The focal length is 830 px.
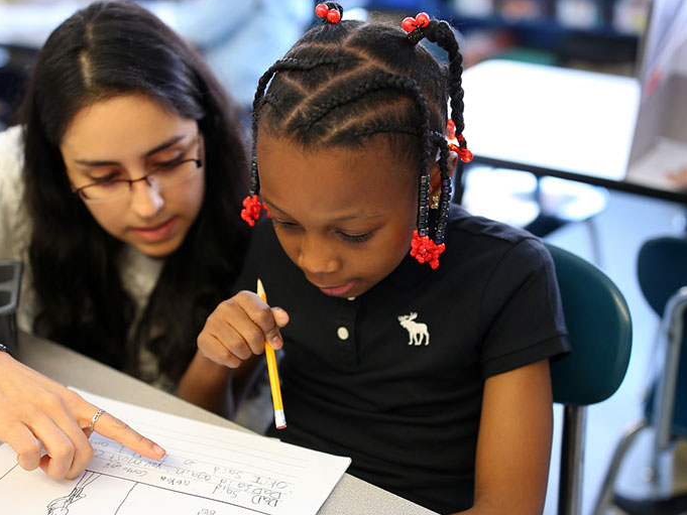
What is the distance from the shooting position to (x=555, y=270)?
41.7 inches

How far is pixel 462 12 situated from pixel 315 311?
3.61 metres

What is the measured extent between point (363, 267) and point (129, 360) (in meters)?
0.54

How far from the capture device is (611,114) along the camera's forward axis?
81.2 inches

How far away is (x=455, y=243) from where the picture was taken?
3.36ft

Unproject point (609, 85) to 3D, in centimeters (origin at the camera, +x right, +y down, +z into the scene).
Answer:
(73, -47, 229)

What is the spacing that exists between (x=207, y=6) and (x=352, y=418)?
2.19 metres

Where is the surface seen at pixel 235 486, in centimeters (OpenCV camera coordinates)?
(-11, 23, 81)

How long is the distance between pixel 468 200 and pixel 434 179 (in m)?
1.28

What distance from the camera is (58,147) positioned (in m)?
1.19

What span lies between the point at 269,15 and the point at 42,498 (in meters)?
2.49

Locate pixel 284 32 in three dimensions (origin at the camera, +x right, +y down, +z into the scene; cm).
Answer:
(-22, -84, 309)

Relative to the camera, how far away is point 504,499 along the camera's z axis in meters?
0.93

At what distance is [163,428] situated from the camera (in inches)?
35.4

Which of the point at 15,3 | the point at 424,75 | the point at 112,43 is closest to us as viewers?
the point at 424,75

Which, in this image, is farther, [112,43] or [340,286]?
[112,43]

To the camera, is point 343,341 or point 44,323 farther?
point 44,323

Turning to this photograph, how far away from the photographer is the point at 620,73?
4101 mm

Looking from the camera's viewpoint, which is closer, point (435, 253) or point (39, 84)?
point (435, 253)

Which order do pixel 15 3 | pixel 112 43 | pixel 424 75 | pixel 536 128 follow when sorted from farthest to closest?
pixel 15 3 → pixel 536 128 → pixel 112 43 → pixel 424 75

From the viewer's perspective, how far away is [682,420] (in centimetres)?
154

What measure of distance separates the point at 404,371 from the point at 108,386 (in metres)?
0.36

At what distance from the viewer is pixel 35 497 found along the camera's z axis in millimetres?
788
